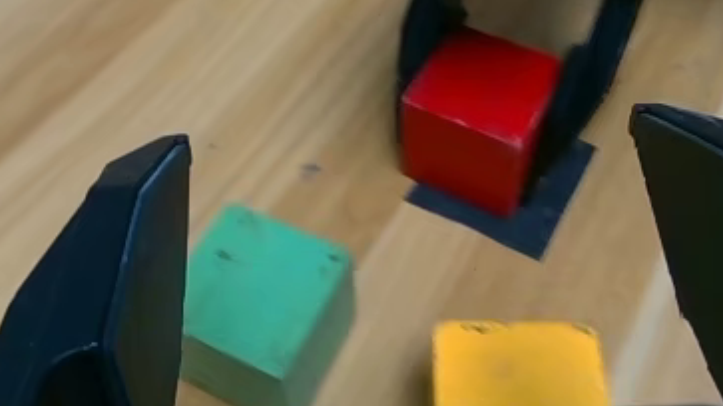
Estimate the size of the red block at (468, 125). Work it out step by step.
Physical span ≈ 5.4 cm
Opposite edges: (447, 191), (497, 38)
Span in the image = √((497 - 447)² + (191 - 38)²) = 161 px
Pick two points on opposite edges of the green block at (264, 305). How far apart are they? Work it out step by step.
Physical span ≈ 5.2 cm
Opposite edges: (225, 401), (297, 228)
Span in the image = √((297 - 225)² + (401 - 228)²) = 187 px
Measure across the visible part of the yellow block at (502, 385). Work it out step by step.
Physical span ≈ 4.1 cm
Opposite edges: (432, 384), (606, 388)
Span in the image = √((606 - 432)² + (388 - 384)²) = 174 px
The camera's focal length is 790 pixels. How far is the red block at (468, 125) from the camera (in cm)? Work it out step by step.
Distance from the camera = focal length × physical span / span in the image = 790 × 5.4 / 161 = 26.5 cm
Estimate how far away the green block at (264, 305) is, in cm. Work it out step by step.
Distance from the camera = focal length × physical span / span in the image = 790 × 5.2 / 187 = 22.0 cm
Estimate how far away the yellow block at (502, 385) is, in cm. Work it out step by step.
Distance from the camera = focal length × physical span / span in the image = 790 × 4.1 / 174 = 18.6 cm
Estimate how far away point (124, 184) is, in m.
0.099
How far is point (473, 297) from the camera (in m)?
0.245
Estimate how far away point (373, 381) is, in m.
0.229
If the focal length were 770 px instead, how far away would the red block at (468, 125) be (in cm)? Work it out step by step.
Distance from the camera = focal length × physical span / span in the image = 770 × 5.4 / 161 = 25.8 cm
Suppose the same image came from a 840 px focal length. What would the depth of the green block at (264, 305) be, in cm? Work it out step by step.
Distance from the camera = focal length × physical span / span in the image = 840 × 5.2 / 187 = 23.4 cm
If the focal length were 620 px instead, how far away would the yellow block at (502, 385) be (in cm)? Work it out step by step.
Distance from the camera = focal length × physical span / span in the image = 620 × 4.1 / 174 = 14.6 cm
